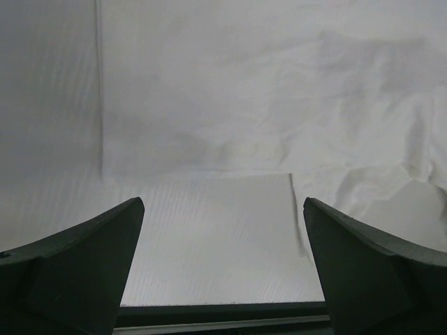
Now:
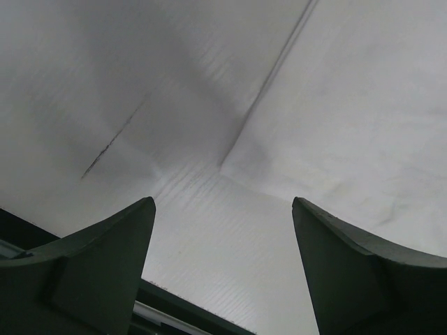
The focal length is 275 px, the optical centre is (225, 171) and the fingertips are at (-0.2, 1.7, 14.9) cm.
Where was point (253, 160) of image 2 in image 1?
[127, 161]
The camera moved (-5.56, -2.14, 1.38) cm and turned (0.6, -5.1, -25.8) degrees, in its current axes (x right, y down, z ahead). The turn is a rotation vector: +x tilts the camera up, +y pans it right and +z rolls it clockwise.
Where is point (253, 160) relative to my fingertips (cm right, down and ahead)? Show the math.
Match in image 1: (127, 161)
Lens distortion: small
With the camera's turn undone = (127, 161) rotated by (-0.6, 5.1, 25.8) degrees = (166, 129)
Disparity in x = 166 - 253 = -87 px
Pixels from centre = 166 - 225 = -59 px
Depth = (focal length * move right - pixels from centre * move ahead) / disparity = (275 * (-5.56) - (-59) * 1.38) / (-87) = (-1529 - (-81.42)) / (-87) = -1447.58 / (-87) = 16.6 cm
Right of the camera = (x - centre x) * depth / focal length = (253 - 225) * 16.6 / 275 = 1.7 cm
Down from the camera = (y - centre y) * depth / focal length = (160 - 171) * 16.6 / 275 = -0.7 cm
From the fingertips = (right, down, depth) - fingertips = (1.7, -0.7, 16.6) - (-0.2, 1.7, 14.9) = (1.9, -2.4, 1.7) cm
Between the fingers? no
